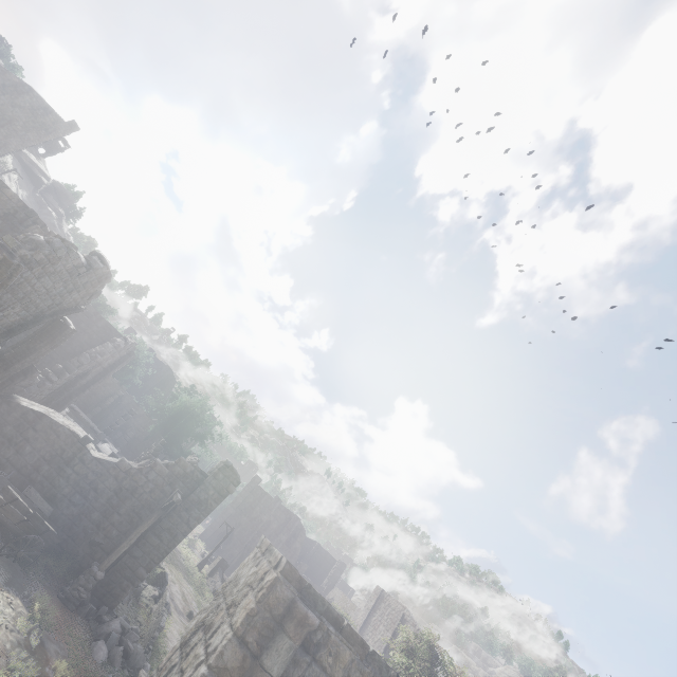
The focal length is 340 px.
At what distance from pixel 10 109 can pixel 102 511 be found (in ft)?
177

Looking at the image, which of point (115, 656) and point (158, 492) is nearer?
point (115, 656)

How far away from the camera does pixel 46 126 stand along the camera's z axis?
4431cm

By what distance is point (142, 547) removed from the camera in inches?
583

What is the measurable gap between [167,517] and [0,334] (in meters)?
9.91

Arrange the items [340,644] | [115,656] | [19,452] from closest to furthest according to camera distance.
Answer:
[340,644], [115,656], [19,452]

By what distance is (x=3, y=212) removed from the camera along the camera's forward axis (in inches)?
605

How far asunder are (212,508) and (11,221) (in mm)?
16132

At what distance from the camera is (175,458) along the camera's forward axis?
139 feet

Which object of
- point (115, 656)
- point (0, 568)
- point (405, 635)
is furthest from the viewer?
point (405, 635)

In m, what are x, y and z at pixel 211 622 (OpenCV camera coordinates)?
(-2.93, 6.52, 7.77)

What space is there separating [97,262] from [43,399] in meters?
12.1

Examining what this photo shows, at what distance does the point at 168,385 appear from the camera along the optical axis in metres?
54.8

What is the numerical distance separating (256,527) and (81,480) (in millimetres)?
45498

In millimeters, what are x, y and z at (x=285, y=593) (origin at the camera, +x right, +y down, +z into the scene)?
(-1140, 5454, 7227)

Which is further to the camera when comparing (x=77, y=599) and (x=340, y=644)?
(x=77, y=599)

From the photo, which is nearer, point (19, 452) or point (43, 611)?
point (43, 611)

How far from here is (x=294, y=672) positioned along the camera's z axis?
271 inches

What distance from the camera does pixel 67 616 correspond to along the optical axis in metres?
11.6

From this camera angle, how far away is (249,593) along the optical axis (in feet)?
24.7

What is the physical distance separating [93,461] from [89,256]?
9.00 m

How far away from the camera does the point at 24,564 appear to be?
11.5m

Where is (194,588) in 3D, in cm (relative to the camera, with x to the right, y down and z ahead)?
(-1192, 2065, 2794)
